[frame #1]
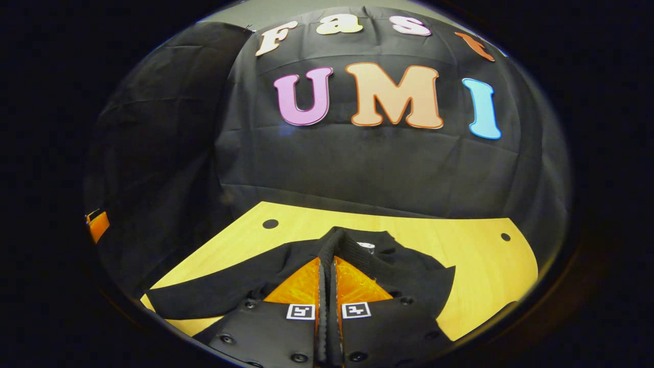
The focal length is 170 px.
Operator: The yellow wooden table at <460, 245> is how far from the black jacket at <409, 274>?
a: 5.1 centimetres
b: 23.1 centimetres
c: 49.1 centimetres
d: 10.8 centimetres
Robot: b
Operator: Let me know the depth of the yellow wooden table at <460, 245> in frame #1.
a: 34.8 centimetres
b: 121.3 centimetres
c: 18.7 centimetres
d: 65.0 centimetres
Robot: a
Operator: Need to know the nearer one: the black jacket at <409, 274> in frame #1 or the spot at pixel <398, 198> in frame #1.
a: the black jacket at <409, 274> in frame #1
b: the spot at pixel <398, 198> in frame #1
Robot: a
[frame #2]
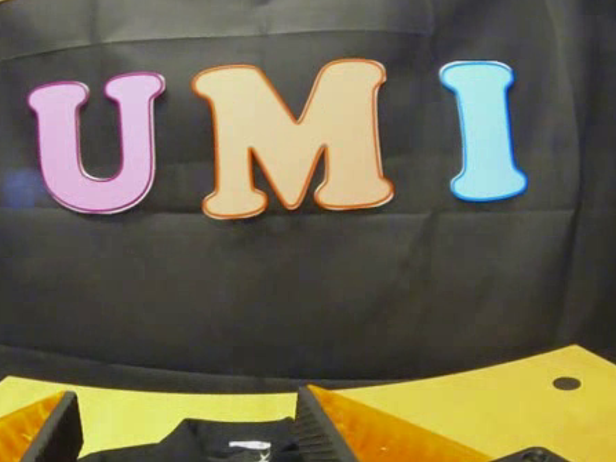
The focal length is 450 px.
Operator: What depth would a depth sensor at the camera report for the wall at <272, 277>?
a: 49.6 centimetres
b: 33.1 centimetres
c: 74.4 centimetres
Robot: c
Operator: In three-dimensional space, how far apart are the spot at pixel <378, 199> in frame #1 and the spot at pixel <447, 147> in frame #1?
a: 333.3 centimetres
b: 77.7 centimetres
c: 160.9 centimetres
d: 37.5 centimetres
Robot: d
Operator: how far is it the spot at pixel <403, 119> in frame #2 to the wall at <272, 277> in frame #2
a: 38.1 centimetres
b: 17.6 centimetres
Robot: a
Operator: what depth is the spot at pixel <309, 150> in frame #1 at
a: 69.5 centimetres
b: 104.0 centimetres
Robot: a
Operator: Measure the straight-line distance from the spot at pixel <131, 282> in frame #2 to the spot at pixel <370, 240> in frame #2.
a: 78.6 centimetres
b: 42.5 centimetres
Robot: b
